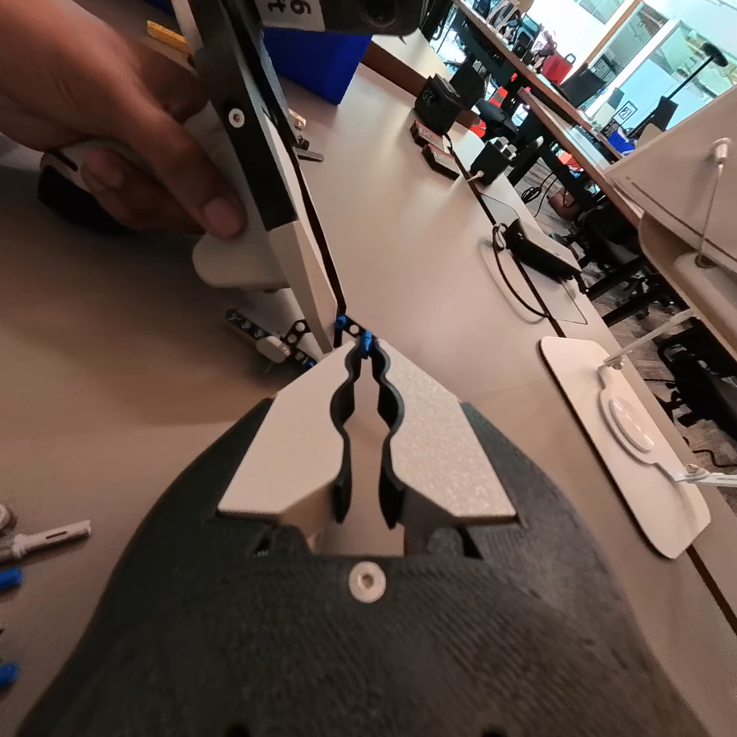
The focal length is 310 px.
farther of point (66, 317) and point (726, 234): point (726, 234)
camera-to-point (85, 369) distance (cm): 13.1
point (284, 448) to point (85, 369) dist (cm): 11.3
